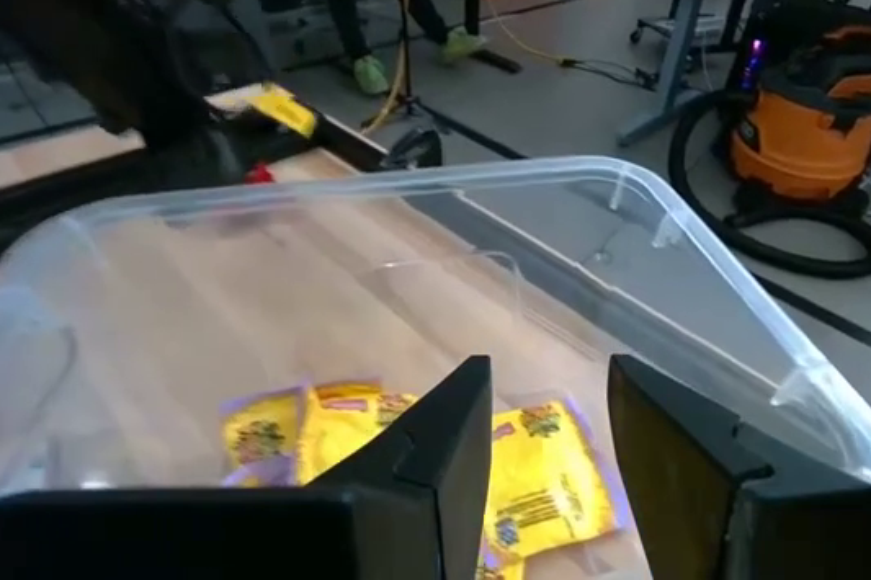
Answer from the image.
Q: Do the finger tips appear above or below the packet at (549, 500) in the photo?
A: Above.
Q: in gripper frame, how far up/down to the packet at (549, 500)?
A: Down 141 mm.
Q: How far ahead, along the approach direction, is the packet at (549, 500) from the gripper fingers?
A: 118 mm.
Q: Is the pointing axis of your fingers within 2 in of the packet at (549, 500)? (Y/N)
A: N.
